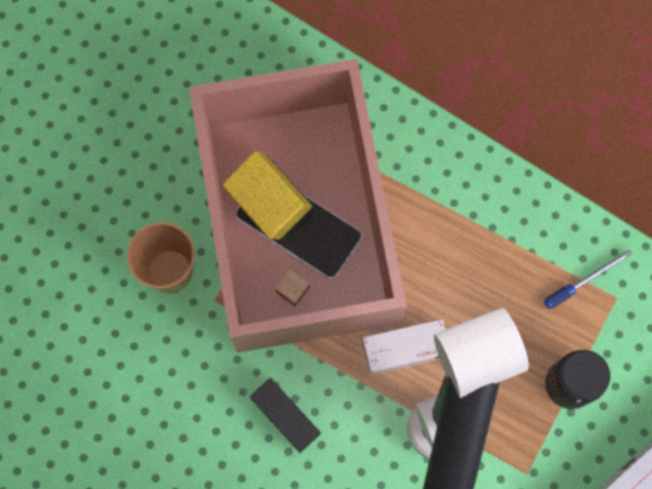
<question>How far back from the lens is the sponge at x=267, y=196?</question>
<answer>approximately 4.9ft</answer>
<question>Tell me the distance between the camera and the block at x=292, y=287.</question>
<answer>approximately 4.9ft</answer>
<question>the depth at the jar at x=577, y=379?</question>
<answer>approximately 4.6ft</answer>
